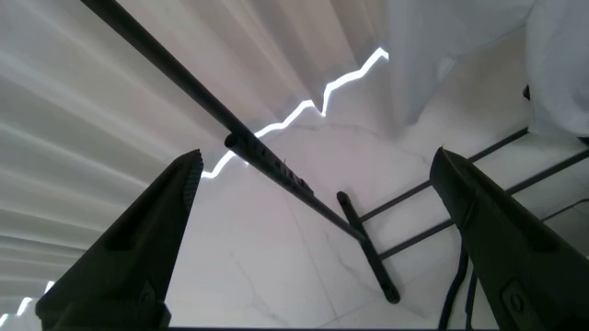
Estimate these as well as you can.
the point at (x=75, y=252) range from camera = 140.0 cm
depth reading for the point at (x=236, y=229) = 127.8 cm
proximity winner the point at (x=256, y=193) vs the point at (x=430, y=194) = the point at (x=430, y=194)
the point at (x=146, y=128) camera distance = 116.3 cm
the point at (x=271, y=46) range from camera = 108.7 cm
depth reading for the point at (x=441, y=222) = 94.8 cm
